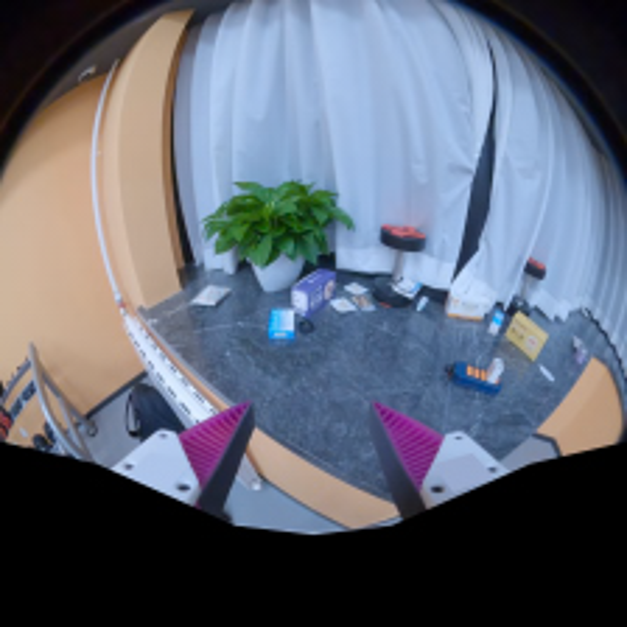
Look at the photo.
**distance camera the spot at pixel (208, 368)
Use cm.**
59.7

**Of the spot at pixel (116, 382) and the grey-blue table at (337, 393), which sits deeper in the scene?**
spot at pixel (116, 382)

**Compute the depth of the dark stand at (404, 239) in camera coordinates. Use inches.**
28.3

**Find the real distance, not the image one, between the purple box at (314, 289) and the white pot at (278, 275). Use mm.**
173

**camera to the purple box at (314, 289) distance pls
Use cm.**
77.2

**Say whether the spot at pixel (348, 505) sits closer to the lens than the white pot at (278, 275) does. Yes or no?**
yes

